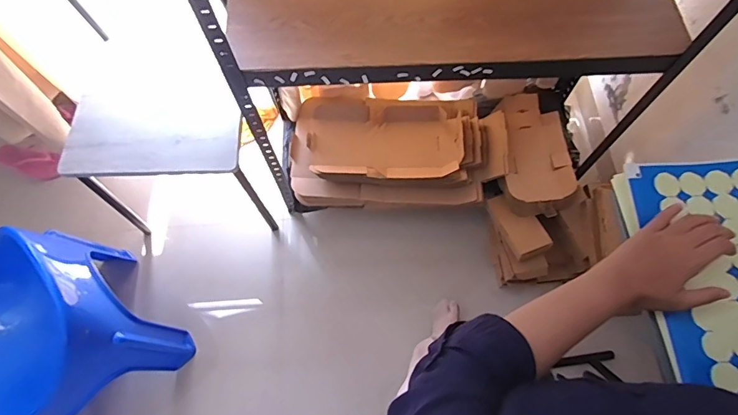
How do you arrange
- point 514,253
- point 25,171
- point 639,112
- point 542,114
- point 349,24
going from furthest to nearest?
point 25,171 > point 542,114 > point 514,253 > point 639,112 > point 349,24

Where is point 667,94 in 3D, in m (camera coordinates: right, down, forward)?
(0.753, -0.286, 1.073)

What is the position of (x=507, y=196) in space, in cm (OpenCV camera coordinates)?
(41.3, -3.2, 127.9)

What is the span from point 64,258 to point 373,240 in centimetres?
85.4

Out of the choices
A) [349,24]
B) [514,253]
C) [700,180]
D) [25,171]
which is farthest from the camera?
[25,171]

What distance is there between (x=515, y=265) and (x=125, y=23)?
4.037 ft

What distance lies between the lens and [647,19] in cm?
89.2

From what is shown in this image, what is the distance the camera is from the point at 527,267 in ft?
4.025

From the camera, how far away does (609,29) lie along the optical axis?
2.943ft

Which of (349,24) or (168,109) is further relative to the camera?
(168,109)

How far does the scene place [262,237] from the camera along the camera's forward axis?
5.509 feet

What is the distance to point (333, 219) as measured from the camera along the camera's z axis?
1486 mm

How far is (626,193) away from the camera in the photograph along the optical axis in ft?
1.579

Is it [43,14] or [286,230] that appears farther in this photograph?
[286,230]

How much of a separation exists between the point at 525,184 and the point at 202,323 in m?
1.161

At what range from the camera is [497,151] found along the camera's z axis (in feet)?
4.323

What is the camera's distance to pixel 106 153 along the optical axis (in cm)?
109.3

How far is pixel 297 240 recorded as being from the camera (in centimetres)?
148.9

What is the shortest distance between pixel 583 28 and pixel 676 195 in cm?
56.0

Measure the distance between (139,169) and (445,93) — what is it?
1014mm

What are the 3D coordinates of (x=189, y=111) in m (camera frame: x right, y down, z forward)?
(-0.446, -0.239, 1.123)

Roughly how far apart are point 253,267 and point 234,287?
0.328 ft
